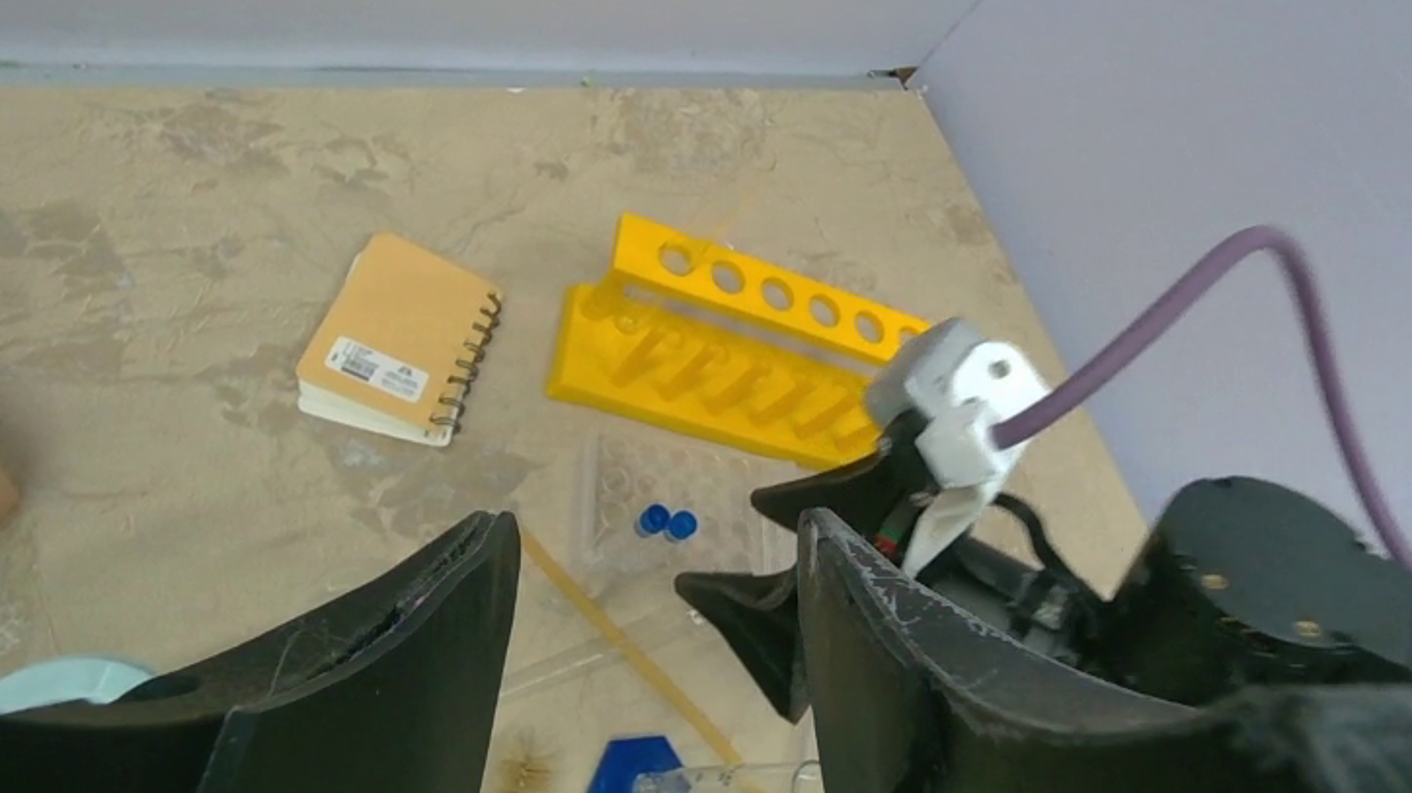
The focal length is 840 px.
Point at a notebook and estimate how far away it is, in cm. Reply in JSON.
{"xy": [389, 341], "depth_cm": 45.4}
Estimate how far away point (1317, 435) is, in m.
0.591
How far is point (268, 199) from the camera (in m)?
0.471
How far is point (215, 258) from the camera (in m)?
0.445
